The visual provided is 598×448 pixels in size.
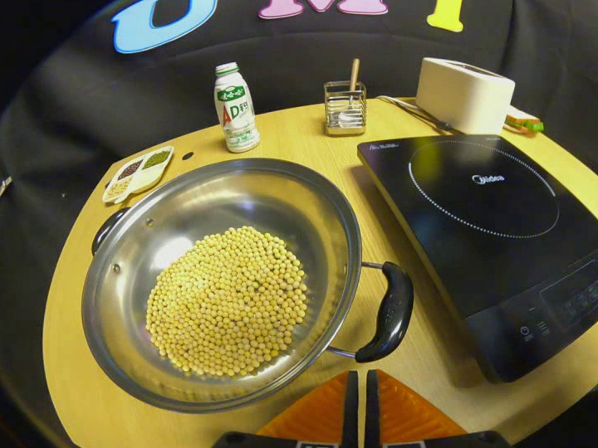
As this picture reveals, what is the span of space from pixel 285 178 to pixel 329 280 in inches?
5.09

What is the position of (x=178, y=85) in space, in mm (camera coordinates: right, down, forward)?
(-357, -432, 585)

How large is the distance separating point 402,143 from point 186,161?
0.42m

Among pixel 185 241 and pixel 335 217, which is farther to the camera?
pixel 185 241

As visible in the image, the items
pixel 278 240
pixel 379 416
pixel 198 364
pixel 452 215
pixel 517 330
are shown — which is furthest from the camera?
pixel 278 240

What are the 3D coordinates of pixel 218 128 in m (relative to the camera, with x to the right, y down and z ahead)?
(-0.219, -0.278, 0.624)

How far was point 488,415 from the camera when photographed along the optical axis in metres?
0.12

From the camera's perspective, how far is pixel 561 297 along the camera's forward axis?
0.441 feet

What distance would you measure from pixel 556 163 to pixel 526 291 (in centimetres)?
41.5

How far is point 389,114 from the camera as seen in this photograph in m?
0.54

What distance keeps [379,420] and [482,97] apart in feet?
1.75

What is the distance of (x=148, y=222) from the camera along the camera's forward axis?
28.3 centimetres

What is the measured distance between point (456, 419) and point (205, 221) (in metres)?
0.34

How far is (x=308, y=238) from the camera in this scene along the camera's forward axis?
0.849 ft

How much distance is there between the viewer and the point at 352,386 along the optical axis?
10.2 cm

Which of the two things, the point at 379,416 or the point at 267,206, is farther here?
the point at 267,206

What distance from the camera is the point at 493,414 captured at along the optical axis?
0.12 m

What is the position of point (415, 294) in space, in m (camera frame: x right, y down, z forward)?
(0.109, 0.076, 0.224)

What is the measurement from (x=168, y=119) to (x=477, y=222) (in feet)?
2.55

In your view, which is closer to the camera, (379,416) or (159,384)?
(379,416)

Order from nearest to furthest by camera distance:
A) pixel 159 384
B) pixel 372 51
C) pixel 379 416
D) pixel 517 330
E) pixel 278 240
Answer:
1. pixel 379 416
2. pixel 517 330
3. pixel 159 384
4. pixel 278 240
5. pixel 372 51

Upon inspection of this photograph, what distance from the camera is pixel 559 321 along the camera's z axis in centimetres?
12.2

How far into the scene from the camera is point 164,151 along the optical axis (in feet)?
1.76
